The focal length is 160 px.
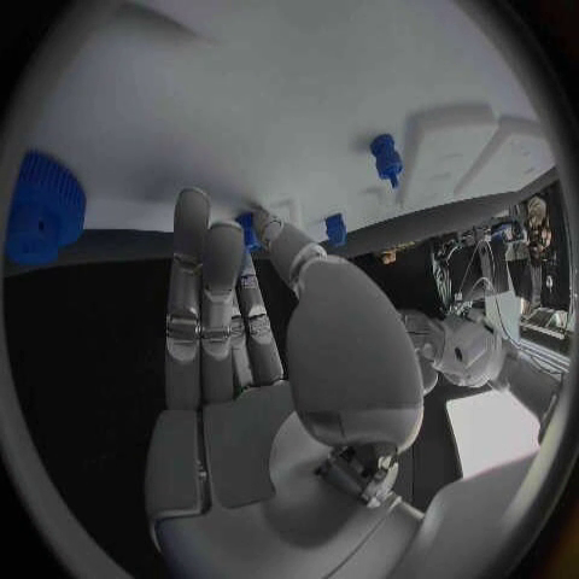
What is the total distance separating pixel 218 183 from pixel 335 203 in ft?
0.317

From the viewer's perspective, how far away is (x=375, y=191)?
4.47 inches

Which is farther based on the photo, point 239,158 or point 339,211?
point 339,211

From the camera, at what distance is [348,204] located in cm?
13.4

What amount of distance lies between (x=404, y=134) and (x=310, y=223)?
4.65 inches

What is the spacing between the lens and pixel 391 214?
169mm

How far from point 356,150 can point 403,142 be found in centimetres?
2.8

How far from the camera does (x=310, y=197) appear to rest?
0.113 meters

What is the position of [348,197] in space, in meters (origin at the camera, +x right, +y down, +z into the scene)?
(0.053, -0.062, 0.121)

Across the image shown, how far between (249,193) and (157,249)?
11.6 cm

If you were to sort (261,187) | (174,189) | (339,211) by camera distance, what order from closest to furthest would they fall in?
(174,189)
(261,187)
(339,211)

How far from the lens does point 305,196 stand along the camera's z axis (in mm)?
110

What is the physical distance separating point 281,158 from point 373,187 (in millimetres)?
82

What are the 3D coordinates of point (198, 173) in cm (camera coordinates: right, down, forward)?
(-4.1, -4.4, 6.3)

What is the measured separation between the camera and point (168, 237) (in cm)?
12.2

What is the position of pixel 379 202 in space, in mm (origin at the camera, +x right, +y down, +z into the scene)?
(92, -68, 134)

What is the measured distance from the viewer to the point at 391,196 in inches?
4.82

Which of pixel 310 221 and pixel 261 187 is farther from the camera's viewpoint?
pixel 310 221

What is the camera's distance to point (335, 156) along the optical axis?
0.073m

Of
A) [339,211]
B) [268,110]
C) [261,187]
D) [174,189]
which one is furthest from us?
[339,211]

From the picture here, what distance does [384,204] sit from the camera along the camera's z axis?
0.142 metres

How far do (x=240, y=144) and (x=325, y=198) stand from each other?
0.081m

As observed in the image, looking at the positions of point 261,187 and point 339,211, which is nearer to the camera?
point 261,187
